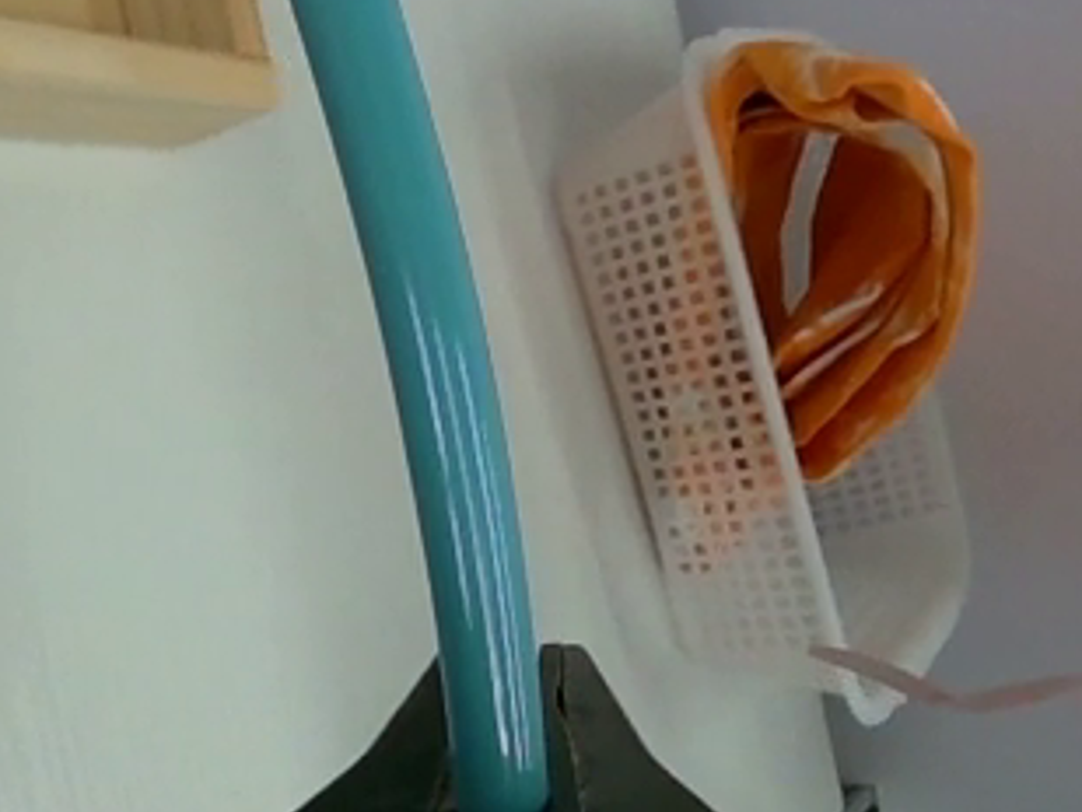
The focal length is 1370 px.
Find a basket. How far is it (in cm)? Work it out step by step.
Pixel: (779, 565)
Edges: (683, 70), (863, 721)
Size in pixels = √((863 − 683)² + (721 − 70)²) = 675 px
Real size ≈ 32.3 cm
Depth = focal length × real size / size in pixels = 1370 × 32.3 / 675 = 65.6 cm
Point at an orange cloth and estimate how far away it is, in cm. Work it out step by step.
Pixel: (863, 337)
Edges: (817, 48), (910, 403)
Size in pixels = √((910 − 817)² + (403 − 48)²) = 367 px
Real size ≈ 17.2 cm
Depth = focal length × real size / size in pixels = 1370 × 17.2 / 367 = 64.2 cm
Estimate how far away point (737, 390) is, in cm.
65.4
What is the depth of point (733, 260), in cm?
63.0
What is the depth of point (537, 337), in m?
0.67
